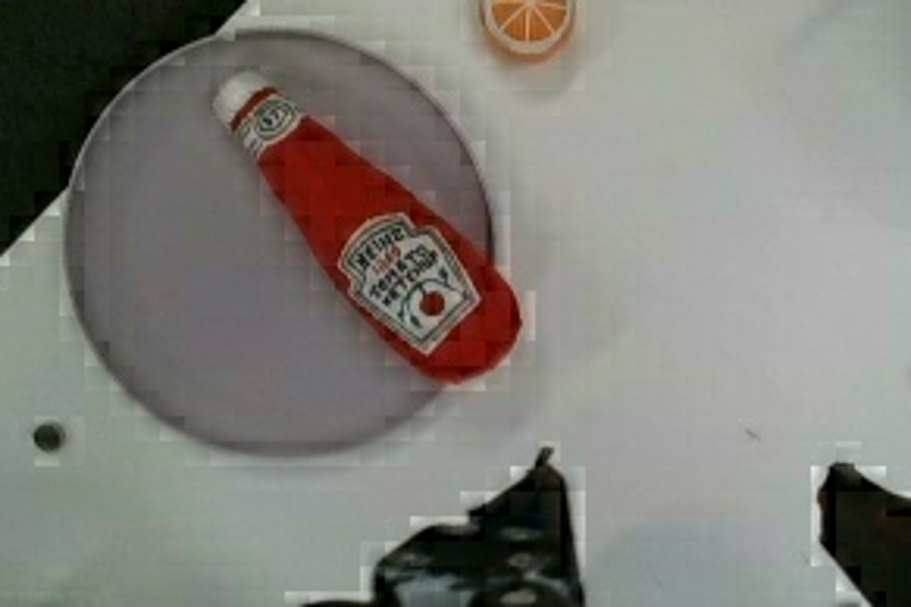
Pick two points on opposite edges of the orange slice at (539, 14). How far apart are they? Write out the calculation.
Actual size ≈ 4.8 cm
Edge pixels: (483, 14), (571, 14)
Size in the image = 571 - 483 = 88 px
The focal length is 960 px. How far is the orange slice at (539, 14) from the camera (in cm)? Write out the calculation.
Distance = focal length · actual size / size in the image = 960 · 4.8 / 88 = 52.4 cm
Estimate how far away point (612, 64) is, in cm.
54.9
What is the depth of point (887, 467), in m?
0.571
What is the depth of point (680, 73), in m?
0.551
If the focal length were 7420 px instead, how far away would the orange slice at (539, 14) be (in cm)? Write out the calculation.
Distance = focal length · actual size / size in the image = 7420 · 4.8 / 88 = 404.7 cm
